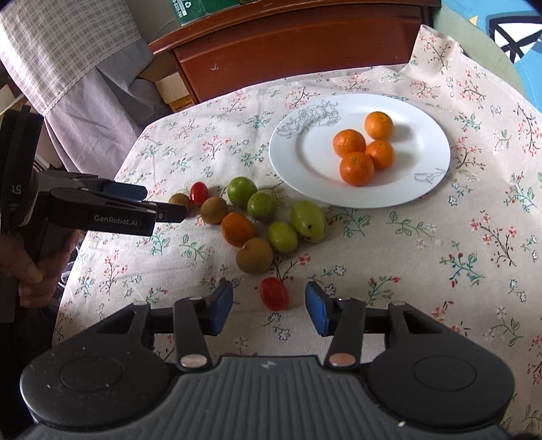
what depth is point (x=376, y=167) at 22.4 centimetres.
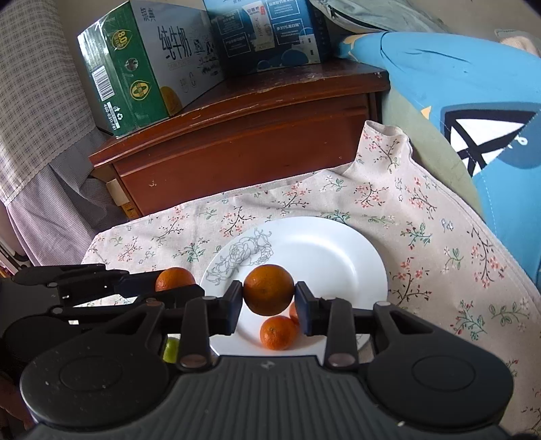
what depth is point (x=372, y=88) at 29.1 centimetres.
